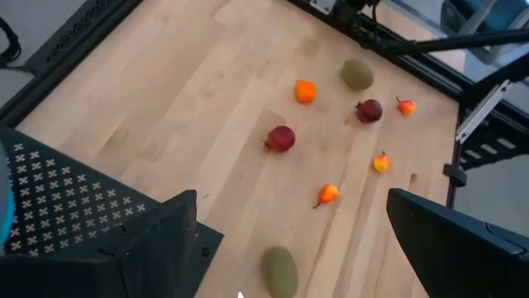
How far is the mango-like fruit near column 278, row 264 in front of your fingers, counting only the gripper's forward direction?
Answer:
20 cm
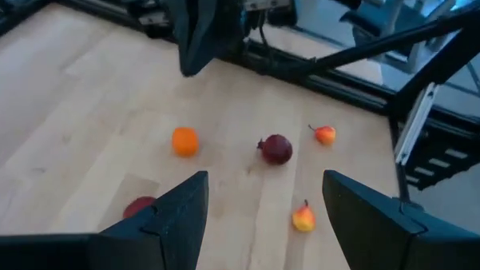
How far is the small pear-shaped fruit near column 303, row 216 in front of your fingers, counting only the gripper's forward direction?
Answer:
19 cm
